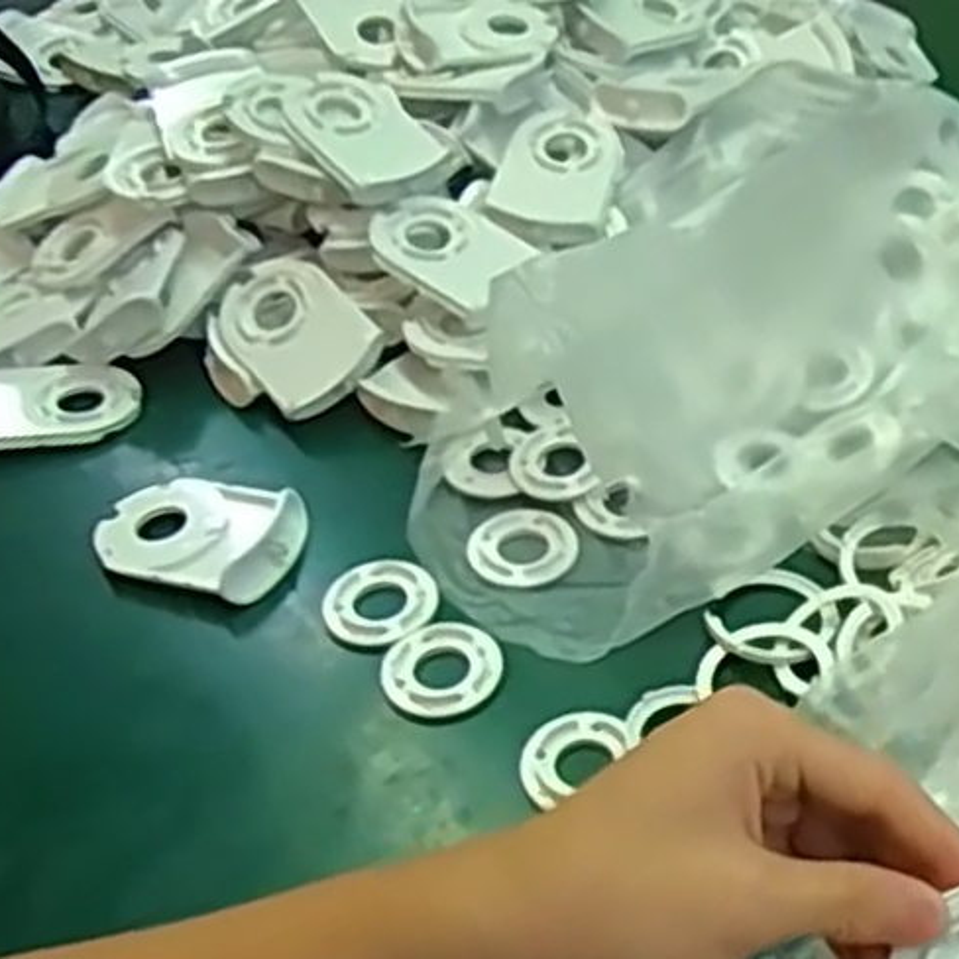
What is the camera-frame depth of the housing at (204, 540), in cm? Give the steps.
Edge pixels: (95, 528), (303, 550)
Real size across the view ≈ 8.7 cm
Size in the image = √((303 − 95)² + (550 − 528)²) = 209 px
Focal length ≈ 1350 px
Depth = focal length × real size ÷ size in the image = 1350 × 8.7 ÷ 209 = 56.2 cm
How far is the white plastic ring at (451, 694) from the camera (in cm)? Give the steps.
Edge pixels: (379, 671), (503, 671)
Real size across the view ≈ 4.7 cm
Size in the image = 503 − 379 = 124 px
Depth = focal length × real size ÷ size in the image = 1350 × 4.7 ÷ 124 = 51.2 cm
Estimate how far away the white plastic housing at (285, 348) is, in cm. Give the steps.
Edge pixels: (225, 399), (339, 286)
Real size across the view ≈ 7.6 cm
Size in the image = √((339 − 225)² + (399 − 286)²) = 161 px
Depth = focal length × real size ÷ size in the image = 1350 × 7.6 ÷ 161 = 63.7 cm
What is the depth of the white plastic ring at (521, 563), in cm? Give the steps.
Edge pixels: (465, 548), (579, 548)
Real size across the view ≈ 4.7 cm
Size in the image = 579 − 465 = 114 px
Depth = focal length × real size ÷ size in the image = 1350 × 4.7 ÷ 114 = 55.7 cm
